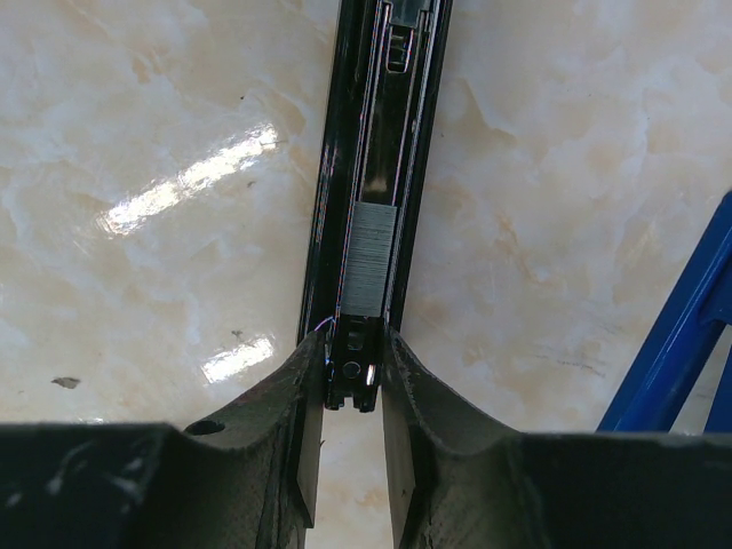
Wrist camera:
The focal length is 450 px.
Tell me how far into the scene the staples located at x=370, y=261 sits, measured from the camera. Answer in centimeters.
about 14.2 cm
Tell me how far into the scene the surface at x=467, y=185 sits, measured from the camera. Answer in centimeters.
about 15.5 cm
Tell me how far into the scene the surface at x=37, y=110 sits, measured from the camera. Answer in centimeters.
about 13.4 cm
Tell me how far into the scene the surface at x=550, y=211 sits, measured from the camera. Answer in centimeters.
about 16.1 cm
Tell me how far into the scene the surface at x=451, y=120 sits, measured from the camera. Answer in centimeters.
about 14.7 cm
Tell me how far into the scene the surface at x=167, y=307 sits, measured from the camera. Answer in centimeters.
about 15.7 cm
